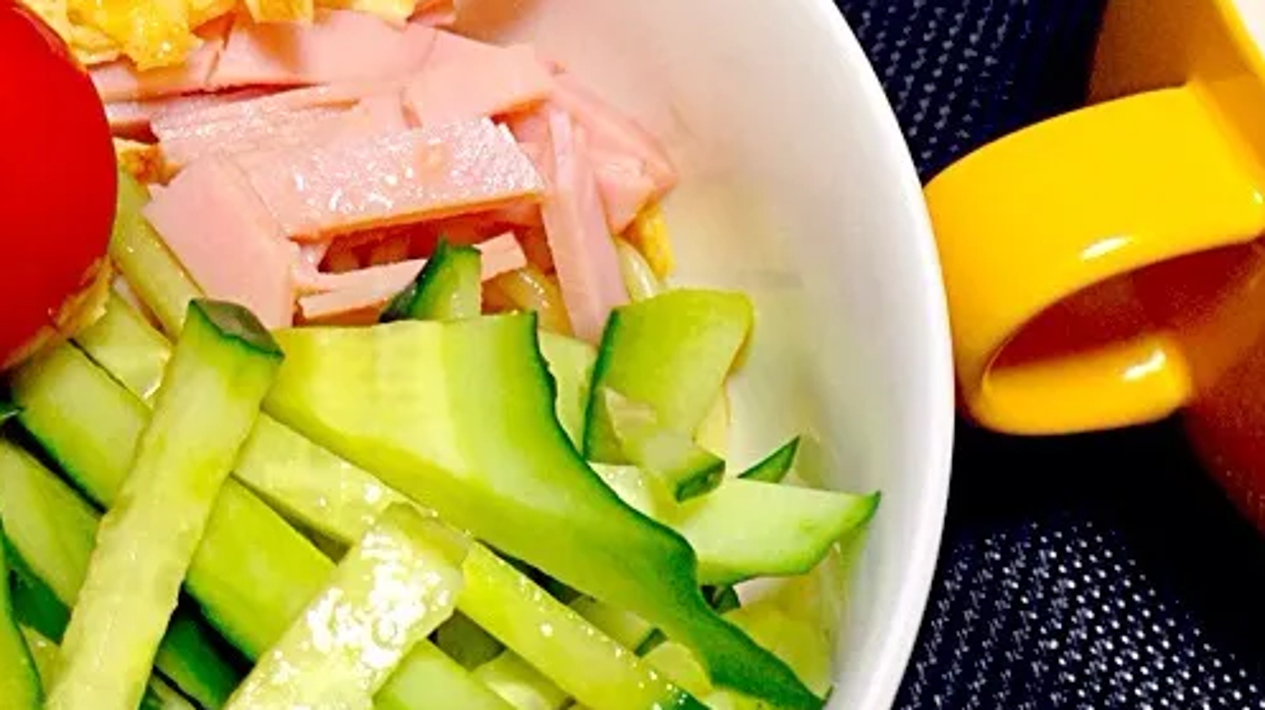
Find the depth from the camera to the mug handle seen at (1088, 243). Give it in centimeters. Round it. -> around 19cm
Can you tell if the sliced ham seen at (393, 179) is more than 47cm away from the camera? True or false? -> false
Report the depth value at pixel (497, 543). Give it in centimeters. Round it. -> around 19cm
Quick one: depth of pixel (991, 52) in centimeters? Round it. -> around 26cm
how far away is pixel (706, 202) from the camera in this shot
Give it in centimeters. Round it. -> around 23cm
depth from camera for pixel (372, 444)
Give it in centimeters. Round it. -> around 19cm
